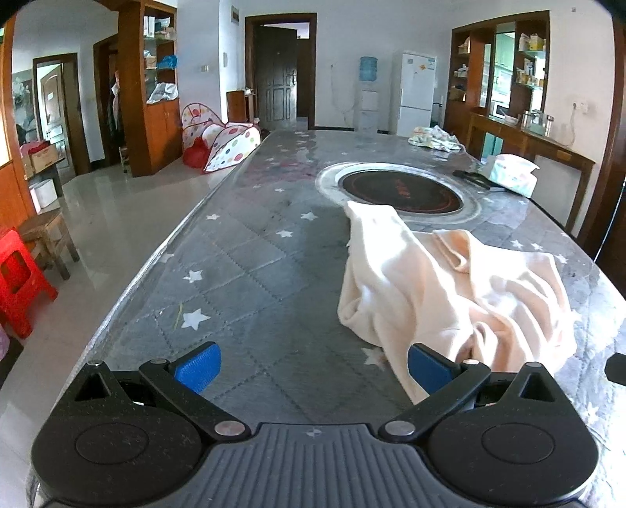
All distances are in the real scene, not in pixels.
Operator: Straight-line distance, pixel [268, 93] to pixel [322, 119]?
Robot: 97 cm.
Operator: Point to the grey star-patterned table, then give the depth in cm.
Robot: [254, 274], 30 cm
